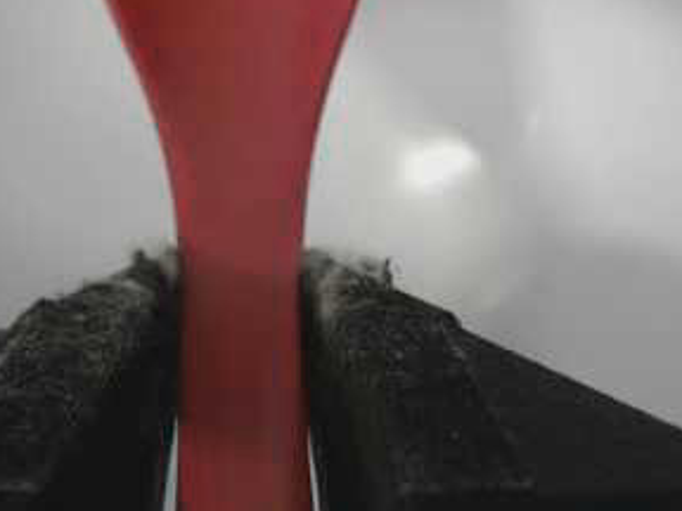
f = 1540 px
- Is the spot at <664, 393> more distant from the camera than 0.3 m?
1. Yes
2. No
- 2. No
